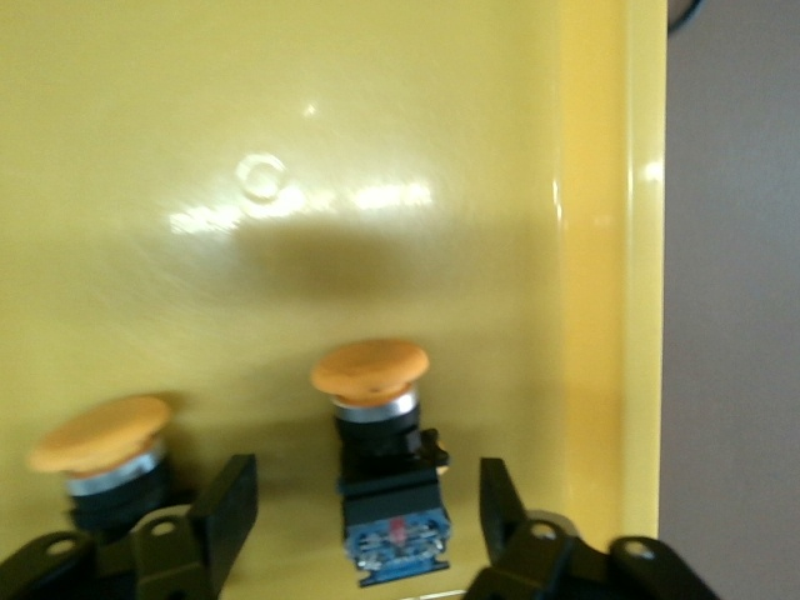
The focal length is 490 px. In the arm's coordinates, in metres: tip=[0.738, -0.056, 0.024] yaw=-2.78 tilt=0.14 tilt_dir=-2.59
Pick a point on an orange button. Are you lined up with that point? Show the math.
Orange button: at (370, 375)
Where the gripper would land: (371, 478)
Error right in the image: about 0.000 m
Error up in the image: about 0.037 m
Image right, in the arm's axes = (cos(yaw), sin(yaw)) = (cos(-2.78), sin(-2.78)) = (-0.935, -0.354)
Image up, in the arm's axes = (-sin(yaw), cos(yaw)) = (0.354, -0.935)
Move = error right * image right + error up * image up = 0.000 * (-0.935, -0.354) + 0.037 * (0.354, -0.935) = (0.013, -0.035) m
New position = tip + move = (0.738, -0.056) + (0.013, -0.035) = (0.751, -0.091) m
Length of the move = sqrt(0.013^2 + (-0.035)^2) = 0.037 m
Lined up (within 0.02 m)? 0.037 >= 0.02, so no
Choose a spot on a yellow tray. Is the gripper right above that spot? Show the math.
Yellow tray: at (375, 186)
Where the gripper would land: (371, 478)
Error right in the image: about 0.005 m
Error up in the image: about 0.100 m
Image right, in the arm's axes = (cos(yaw), sin(yaw)) = (cos(-2.78), sin(-2.78)) = (-0.935, -0.354)
Image up, in the arm's axes = (-sin(yaw), cos(yaw)) = (0.354, -0.935)
Move = error right * image right + error up * image up = 0.005 * (-0.935, -0.354) + 0.100 * (0.354, -0.935) = (0.031, -0.095) m
New position = tip + move = (0.738, -0.056) + (0.031, -0.095) = (0.769, -0.151) m
Length of the move = sqrt(0.031^2 + (-0.095)^2) = 0.100 m
Lined up (within 0.02 m)? 0.100 >= 0.02, so no
